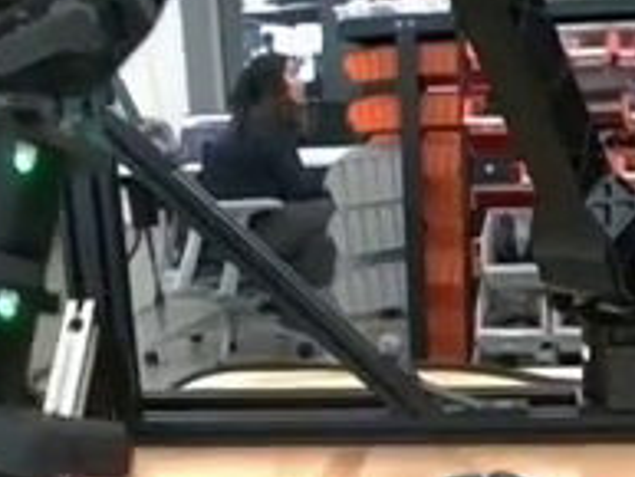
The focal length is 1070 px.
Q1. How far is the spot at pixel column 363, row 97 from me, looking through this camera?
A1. About 101.8 in.

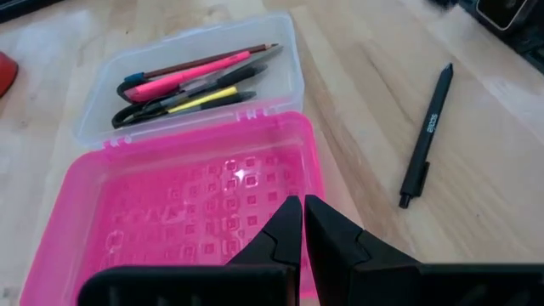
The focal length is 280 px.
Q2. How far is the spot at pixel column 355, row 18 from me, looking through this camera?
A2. About 12.6 in.

